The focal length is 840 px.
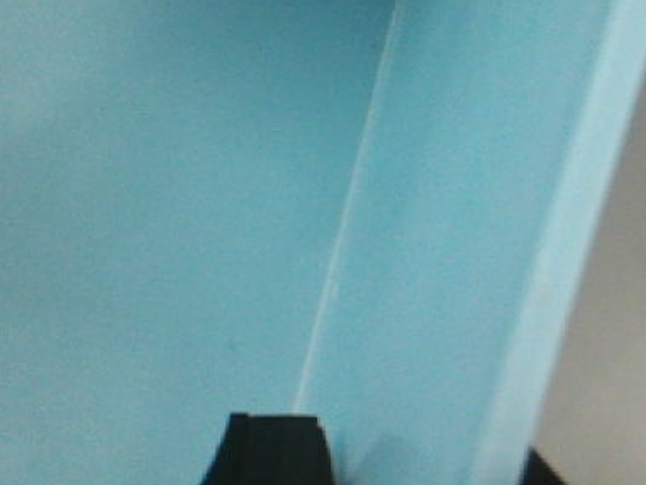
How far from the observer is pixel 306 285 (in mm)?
187

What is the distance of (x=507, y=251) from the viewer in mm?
83

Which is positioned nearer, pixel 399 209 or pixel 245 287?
pixel 399 209

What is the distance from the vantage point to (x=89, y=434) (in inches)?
7.48

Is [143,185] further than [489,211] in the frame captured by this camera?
Yes

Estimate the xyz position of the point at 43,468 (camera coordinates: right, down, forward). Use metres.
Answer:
(-0.062, 0.051, 0.191)

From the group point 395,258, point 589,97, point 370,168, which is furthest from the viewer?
point 370,168

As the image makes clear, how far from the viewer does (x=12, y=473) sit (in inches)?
7.51

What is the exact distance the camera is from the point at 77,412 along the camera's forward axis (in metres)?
0.189

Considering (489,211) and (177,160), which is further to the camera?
(177,160)

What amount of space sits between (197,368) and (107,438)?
2.6cm

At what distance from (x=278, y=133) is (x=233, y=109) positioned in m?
0.011

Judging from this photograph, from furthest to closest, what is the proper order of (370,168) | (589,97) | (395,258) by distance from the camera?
1. (370,168)
2. (395,258)
3. (589,97)

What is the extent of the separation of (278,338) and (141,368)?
0.031 metres

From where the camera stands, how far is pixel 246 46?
0.178 meters

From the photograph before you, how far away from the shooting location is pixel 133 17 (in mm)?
178

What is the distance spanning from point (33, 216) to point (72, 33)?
40mm

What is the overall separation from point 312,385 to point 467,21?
8.3 cm

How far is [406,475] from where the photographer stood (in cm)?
9.0

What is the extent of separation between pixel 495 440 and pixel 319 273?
4.39 inches

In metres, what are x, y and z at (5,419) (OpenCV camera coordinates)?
(-0.069, 0.039, 0.188)

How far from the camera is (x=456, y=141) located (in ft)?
0.364

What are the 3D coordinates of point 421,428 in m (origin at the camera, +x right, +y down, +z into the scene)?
(0.011, 0.020, 0.092)
